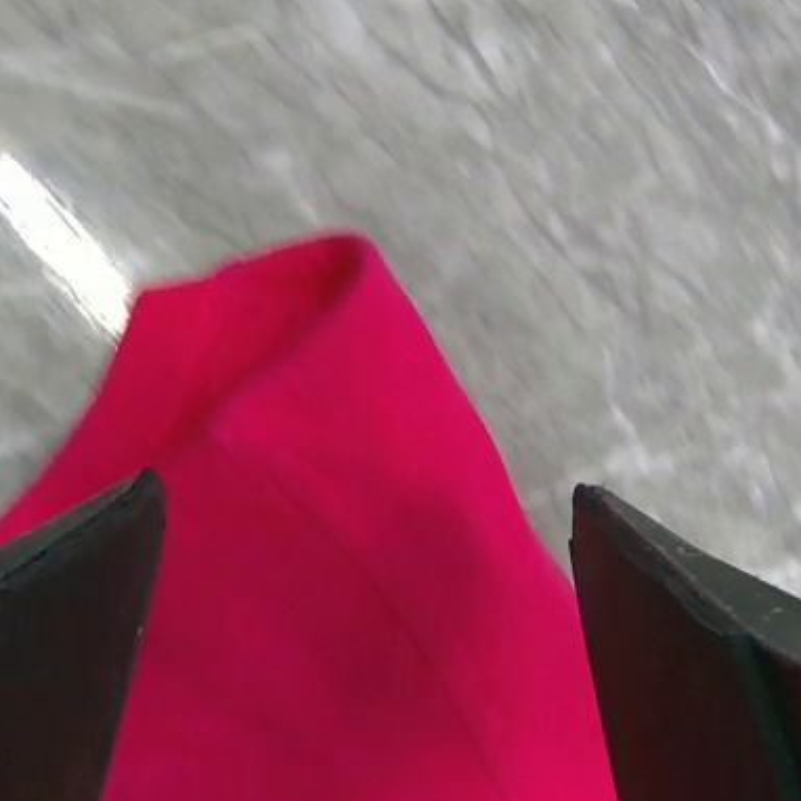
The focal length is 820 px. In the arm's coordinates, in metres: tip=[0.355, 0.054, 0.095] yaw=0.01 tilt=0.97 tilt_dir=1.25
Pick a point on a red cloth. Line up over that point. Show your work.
Red cloth: pixel (361, 711)
Where the gripper would land: (279, 476)
Error right in the image ~ 0.028 m
Error up in the image ~ -0.064 m
Image right, in the arm's axes = (cos(yaw), sin(yaw)) = (cos(0.01), sin(0.01)) = (1.000, 0.010)
Image up, in the arm's axes = (-sin(yaw), cos(yaw)) = (-0.010, 1.000)
Move = error right * image right + error up * image up = 0.028 * (1.000, 0.010) + (-0.064) * (-0.010, 1.000) = (0.029, -0.064) m
Goal = tip + move = (0.355, 0.054) + (0.029, -0.064) = (0.384, -0.010) m
Length of the move = sqrt(0.029**2 + (-0.064)**2) = 0.070 m
Already lined up (within 0.02 m)? 0.070 >= 0.02, so no
